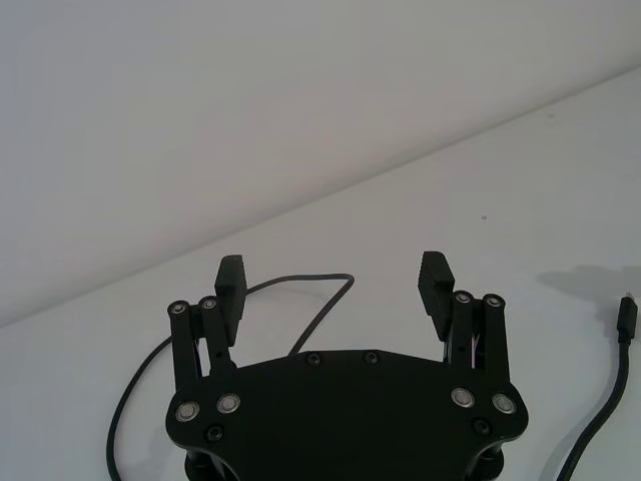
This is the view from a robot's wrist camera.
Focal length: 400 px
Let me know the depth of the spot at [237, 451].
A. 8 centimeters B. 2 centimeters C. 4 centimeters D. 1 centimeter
A
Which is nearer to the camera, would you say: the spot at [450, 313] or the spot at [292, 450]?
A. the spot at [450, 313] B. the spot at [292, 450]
B
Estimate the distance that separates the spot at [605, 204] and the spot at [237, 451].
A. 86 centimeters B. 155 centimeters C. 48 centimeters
C
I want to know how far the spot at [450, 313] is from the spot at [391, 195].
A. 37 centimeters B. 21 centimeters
A
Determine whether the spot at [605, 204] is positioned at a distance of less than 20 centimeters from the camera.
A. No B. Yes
A
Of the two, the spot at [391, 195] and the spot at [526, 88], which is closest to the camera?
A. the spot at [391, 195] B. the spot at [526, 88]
A
